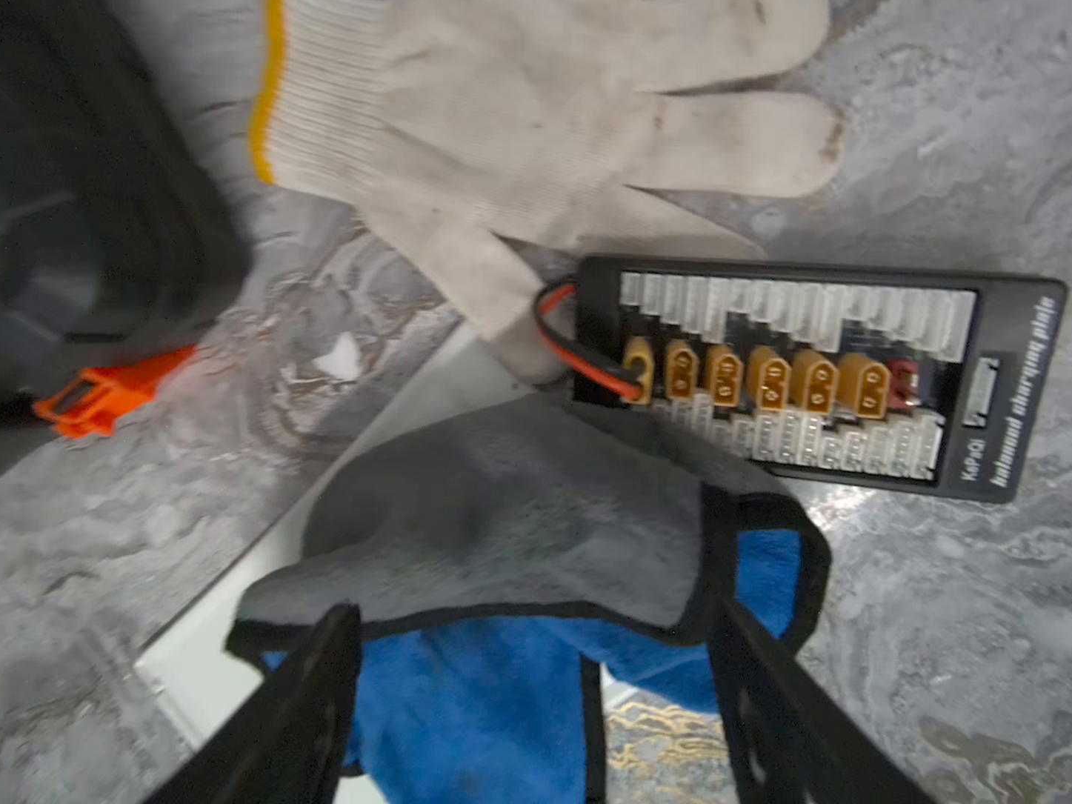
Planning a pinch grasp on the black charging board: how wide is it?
6.6 cm.

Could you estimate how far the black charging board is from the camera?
15.9 cm.

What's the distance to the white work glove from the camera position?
18.5 cm.

